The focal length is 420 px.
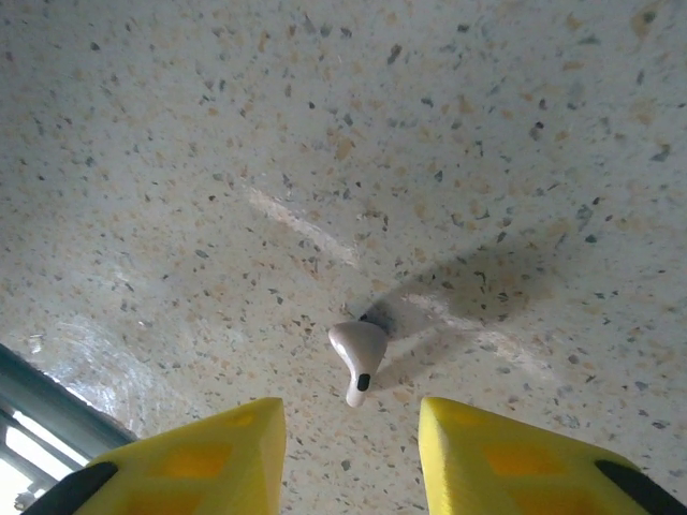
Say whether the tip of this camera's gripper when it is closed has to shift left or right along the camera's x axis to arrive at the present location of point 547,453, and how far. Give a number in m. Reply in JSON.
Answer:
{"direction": "right", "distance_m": 0.031}

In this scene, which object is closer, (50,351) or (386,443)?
(386,443)

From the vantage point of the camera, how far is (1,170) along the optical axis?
0.494ft

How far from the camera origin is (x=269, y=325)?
136 mm

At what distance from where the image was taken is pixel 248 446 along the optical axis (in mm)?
68

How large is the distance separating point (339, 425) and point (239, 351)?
0.04 meters

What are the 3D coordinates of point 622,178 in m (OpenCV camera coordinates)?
(0.058, -0.018, 0.088)

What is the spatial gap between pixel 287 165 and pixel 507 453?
8.3 cm

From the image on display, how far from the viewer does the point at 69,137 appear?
134mm

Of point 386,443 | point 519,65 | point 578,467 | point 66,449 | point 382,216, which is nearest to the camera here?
point 578,467

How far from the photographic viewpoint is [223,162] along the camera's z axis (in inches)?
4.66

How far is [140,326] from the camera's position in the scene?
158mm

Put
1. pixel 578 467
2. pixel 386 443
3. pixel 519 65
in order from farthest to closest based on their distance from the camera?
1. pixel 386 443
2. pixel 519 65
3. pixel 578 467

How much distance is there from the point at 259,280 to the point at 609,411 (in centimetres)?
10.3

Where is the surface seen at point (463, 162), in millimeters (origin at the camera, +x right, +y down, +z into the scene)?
(27, -23, 97)

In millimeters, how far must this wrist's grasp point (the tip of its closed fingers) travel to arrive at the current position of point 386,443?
54

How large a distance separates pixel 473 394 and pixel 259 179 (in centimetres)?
8.6

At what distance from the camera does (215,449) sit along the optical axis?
69 millimetres

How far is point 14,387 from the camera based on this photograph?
218 mm

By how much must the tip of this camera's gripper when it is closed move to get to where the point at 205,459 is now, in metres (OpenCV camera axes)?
(-0.025, -0.001, -0.023)

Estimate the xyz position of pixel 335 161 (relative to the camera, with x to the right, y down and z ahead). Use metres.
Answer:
(-0.002, -0.026, 0.107)

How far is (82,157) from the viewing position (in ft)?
0.44

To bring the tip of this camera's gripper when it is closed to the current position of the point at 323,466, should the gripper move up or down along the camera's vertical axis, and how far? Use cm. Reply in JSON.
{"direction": "down", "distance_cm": 4.1}

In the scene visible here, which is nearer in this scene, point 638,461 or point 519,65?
point 519,65

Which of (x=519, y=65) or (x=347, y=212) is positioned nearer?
(x=519, y=65)

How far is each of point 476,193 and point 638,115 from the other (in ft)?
0.11

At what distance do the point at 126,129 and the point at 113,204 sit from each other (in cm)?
2.7
